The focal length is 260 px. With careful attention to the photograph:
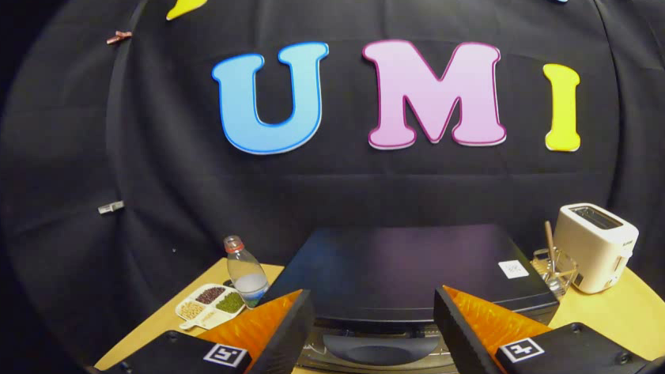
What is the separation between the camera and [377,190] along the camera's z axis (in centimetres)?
60.6

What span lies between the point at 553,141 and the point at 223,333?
2.501 feet

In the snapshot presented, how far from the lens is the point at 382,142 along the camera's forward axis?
56.8 centimetres

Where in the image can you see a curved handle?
(379, 349)

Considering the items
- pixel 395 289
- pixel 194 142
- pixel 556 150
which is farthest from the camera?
pixel 194 142

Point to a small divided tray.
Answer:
(209,306)

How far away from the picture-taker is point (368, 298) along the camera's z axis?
271 millimetres

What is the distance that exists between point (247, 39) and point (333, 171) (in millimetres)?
485

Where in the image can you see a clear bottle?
(245,273)

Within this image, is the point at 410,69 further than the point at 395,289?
Yes

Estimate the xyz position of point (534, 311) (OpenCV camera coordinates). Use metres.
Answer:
(0.204, 0.160, 0.171)

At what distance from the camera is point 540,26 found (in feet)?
1.236

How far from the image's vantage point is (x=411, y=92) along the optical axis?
52.0 centimetres

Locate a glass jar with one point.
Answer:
(557, 270)

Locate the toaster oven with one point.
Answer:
[407,272]

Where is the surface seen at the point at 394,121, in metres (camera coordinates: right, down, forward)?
(0.139, -0.171, 0.548)

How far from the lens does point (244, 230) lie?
717 millimetres

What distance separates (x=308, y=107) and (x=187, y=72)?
440mm

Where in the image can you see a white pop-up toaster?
(597,246)

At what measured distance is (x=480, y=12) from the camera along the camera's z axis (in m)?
0.415

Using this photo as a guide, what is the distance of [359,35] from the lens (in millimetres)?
507

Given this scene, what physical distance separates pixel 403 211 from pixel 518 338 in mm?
552

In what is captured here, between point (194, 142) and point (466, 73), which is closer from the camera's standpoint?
point (466, 73)
